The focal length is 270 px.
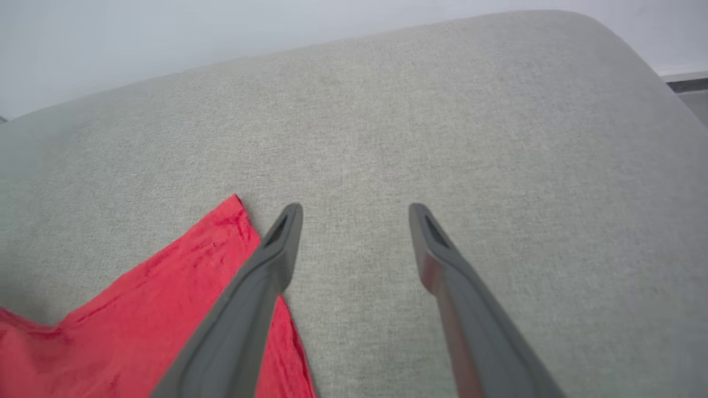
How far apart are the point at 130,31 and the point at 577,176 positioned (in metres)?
0.72

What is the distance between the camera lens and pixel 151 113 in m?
0.34

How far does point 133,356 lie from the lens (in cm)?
19.0

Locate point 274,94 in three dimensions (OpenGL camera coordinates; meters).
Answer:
(-0.090, 0.117, -0.311)

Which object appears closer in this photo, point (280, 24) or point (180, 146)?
point (180, 146)

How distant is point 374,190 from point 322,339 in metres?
0.12

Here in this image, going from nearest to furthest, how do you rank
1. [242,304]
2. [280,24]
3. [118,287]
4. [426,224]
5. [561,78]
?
[242,304], [426,224], [118,287], [561,78], [280,24]

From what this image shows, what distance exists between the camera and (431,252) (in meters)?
0.09

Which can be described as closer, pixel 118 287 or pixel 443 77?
pixel 118 287

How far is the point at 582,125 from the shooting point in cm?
22.6

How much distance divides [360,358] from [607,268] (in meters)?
0.17

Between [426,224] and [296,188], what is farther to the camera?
[296,188]

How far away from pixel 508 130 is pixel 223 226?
10.05 inches

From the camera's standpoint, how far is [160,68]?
0.56 metres

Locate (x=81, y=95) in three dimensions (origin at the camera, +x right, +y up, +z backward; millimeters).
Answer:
(-639, 236, -609)

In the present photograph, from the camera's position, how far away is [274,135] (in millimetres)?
273

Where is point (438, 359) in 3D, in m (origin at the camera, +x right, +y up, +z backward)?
(0.053, -0.101, -0.164)

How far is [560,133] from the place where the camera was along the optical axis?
0.22 meters

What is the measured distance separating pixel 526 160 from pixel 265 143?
23.4cm

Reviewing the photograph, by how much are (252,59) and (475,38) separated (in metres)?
0.29

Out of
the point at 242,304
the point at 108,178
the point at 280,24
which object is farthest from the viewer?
the point at 280,24

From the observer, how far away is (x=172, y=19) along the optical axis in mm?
474

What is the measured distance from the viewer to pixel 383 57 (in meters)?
0.32
